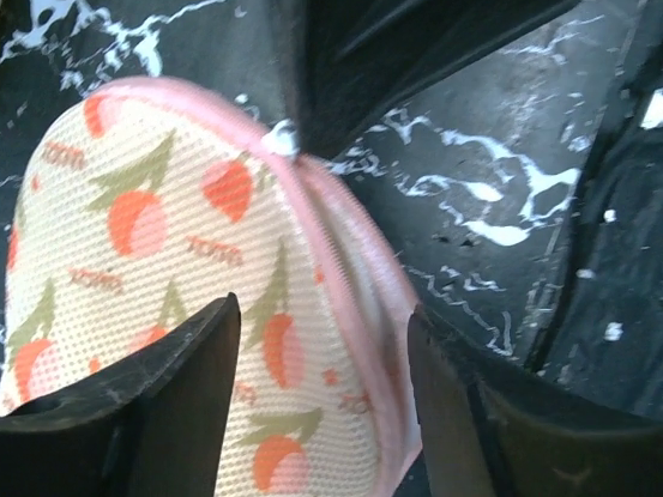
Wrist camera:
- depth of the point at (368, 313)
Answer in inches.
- 6.1 inches.
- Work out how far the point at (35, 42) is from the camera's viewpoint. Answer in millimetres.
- Close to 226 millimetres.
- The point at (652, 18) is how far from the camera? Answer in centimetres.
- Estimated at 20.4 centimetres.
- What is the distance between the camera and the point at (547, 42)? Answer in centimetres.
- Maybe 20.8 centimetres.
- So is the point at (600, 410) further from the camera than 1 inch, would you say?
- Yes.
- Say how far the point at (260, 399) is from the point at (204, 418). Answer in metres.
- That's roughly 0.067 metres.
